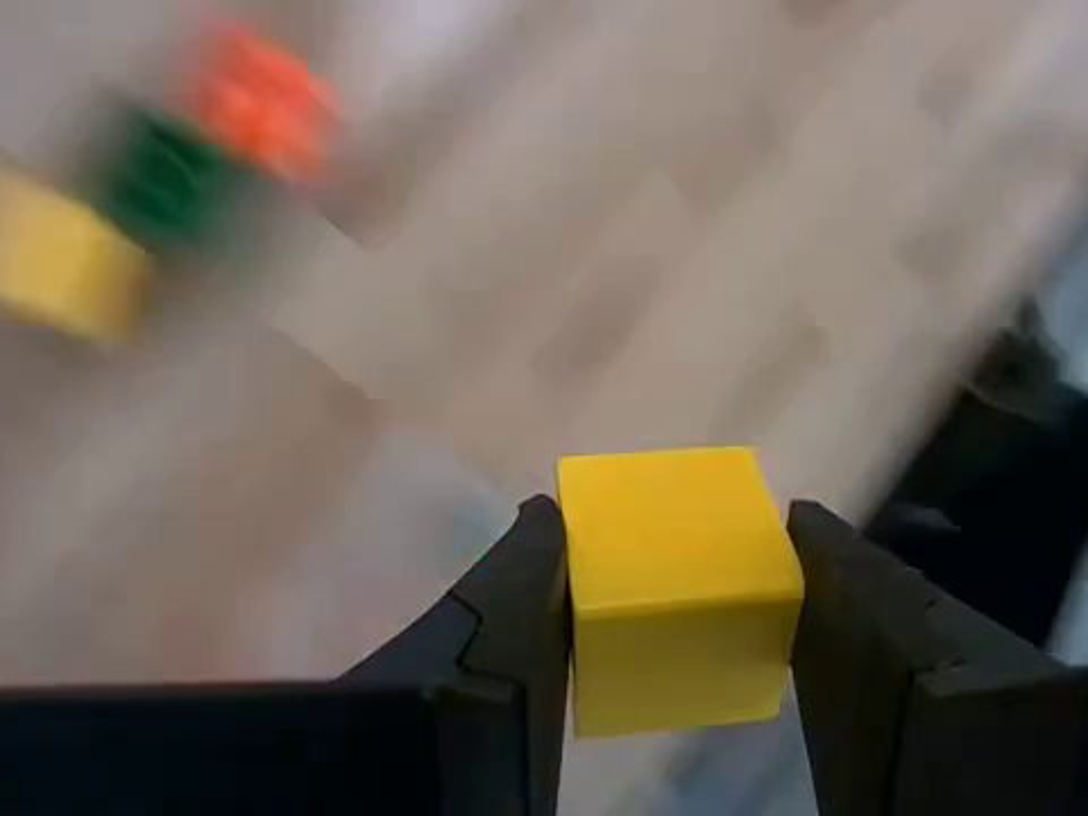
<question>Planning a pinch grasp on the small yellow block at 674,581: how wide is it (cm)? Round it.</question>
<answer>3</answer>
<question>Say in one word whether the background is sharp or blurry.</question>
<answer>Blurry</answer>
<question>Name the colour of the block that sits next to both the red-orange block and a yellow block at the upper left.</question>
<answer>Green</answer>
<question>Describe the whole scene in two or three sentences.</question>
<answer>A dark gripper holds a yellow block above a pale, wood-like surface. Blurry red-orange, green and yellow blocks lie at the upper left, and a black object is visible at the right edge.</answer>
<question>What's the depth of the small yellow block at 674,581 in this frame (cm)? Round it.</question>
<answer>9</answer>
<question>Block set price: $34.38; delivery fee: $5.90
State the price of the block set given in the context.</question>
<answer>$34.38</answer>
